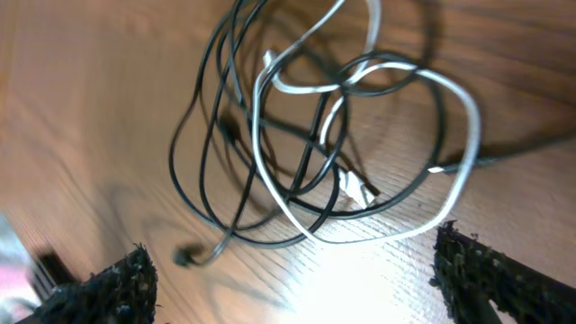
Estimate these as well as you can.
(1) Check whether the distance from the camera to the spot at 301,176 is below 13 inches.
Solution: yes
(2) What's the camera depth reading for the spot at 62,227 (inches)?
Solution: 18.5
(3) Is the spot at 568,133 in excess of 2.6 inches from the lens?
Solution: yes
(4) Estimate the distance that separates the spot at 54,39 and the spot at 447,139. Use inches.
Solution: 24.5
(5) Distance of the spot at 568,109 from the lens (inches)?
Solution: 5.8
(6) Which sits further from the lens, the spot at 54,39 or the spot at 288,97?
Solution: spot at 54,39
